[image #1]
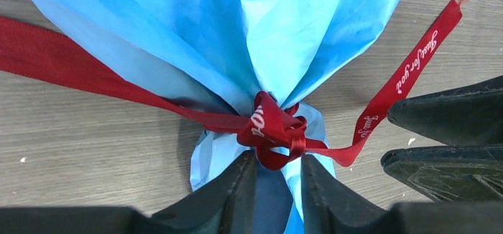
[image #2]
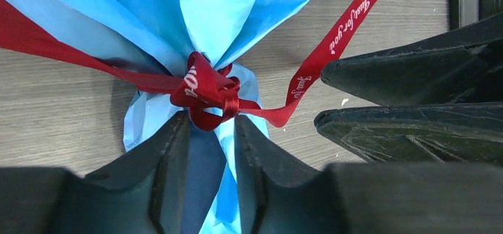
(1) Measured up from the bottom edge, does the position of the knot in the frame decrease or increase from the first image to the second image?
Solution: increase
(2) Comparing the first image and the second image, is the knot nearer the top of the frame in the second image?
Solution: yes
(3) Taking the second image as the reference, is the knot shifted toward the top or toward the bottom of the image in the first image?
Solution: toward the bottom
